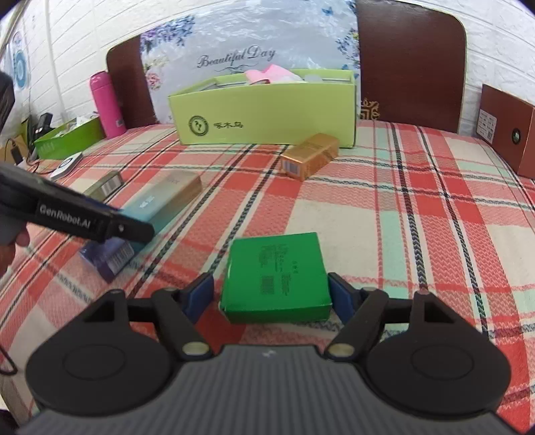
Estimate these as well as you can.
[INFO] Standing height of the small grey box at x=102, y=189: 18mm
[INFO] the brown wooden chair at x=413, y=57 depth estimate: 317mm
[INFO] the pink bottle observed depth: 497mm
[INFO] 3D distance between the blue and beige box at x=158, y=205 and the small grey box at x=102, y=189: 145mm
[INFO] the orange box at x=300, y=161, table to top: 24mm
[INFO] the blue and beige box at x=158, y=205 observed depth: 219mm
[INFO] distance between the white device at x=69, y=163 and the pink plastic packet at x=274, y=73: 460mm
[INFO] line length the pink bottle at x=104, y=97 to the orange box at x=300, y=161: 589mm
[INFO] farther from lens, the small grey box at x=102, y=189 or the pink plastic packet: the pink plastic packet
